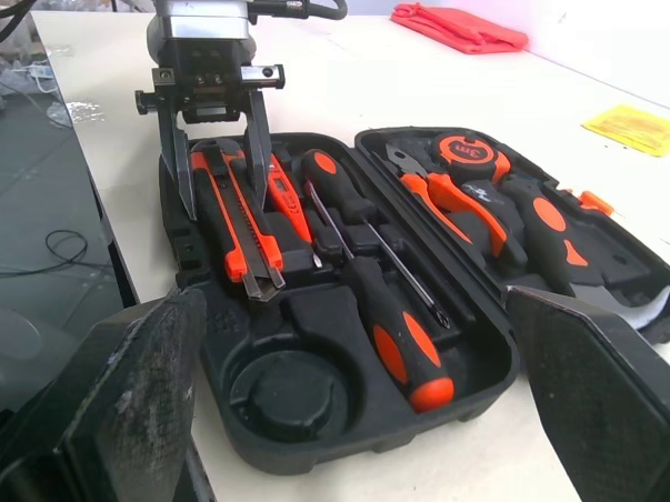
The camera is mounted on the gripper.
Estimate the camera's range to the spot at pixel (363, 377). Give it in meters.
From the lens, the spot at pixel (363, 377) is about 0.187 m away.
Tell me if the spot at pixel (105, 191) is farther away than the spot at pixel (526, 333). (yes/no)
Yes.
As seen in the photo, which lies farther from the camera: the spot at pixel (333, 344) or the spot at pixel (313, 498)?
Of the spot at pixel (333, 344) and the spot at pixel (313, 498), the one with the larger depth is the spot at pixel (333, 344).
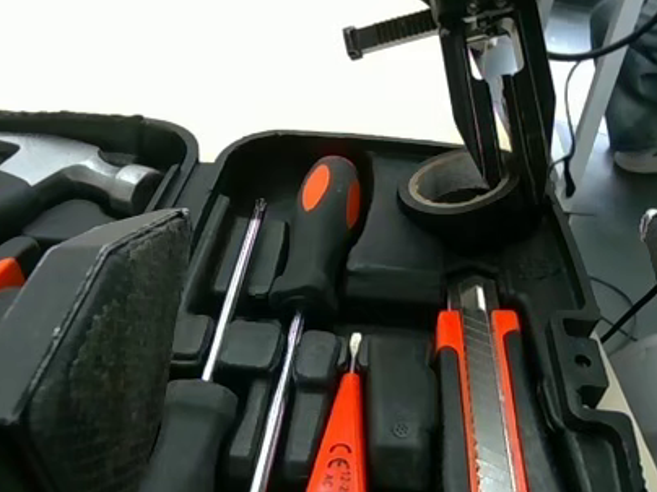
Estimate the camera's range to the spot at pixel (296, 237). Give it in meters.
From the lens, the spot at pixel (296, 237) is about 0.245 m away.
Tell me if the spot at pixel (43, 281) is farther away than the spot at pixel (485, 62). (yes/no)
No.
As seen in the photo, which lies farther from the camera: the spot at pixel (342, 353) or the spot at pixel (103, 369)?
Of the spot at pixel (342, 353) and the spot at pixel (103, 369), the one with the larger depth is the spot at pixel (342, 353).
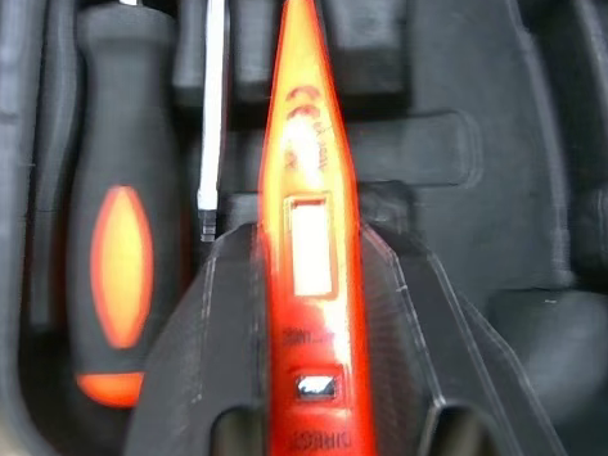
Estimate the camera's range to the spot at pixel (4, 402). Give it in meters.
From the lens, the spot at pixel (4, 402) is about 0.101 m away.
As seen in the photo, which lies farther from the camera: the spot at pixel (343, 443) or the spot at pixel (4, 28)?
Of the spot at pixel (343, 443) and the spot at pixel (4, 28), the one with the larger depth is the spot at pixel (4, 28).
